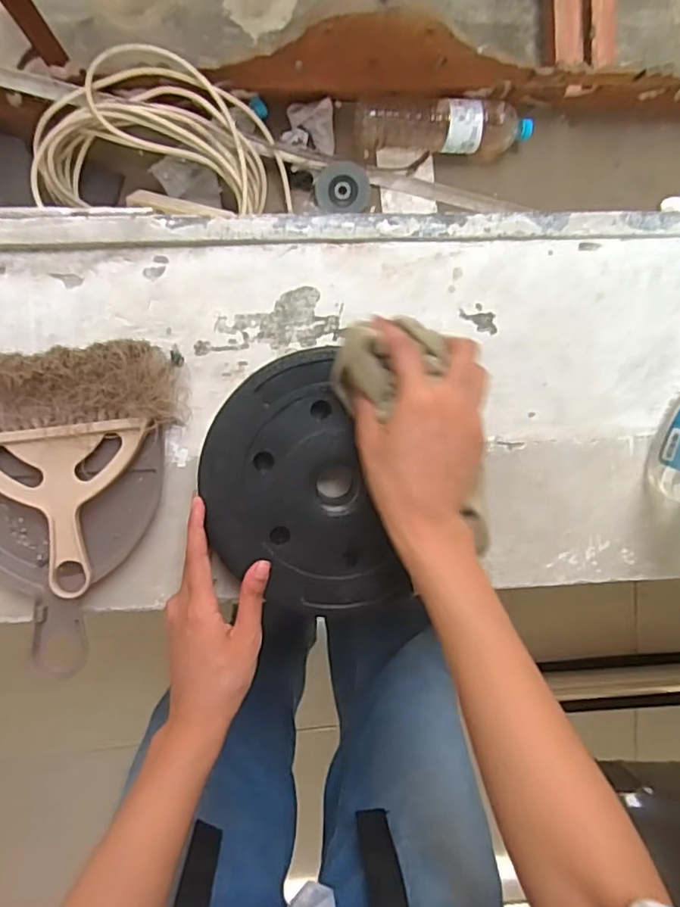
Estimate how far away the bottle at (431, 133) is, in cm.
105.5
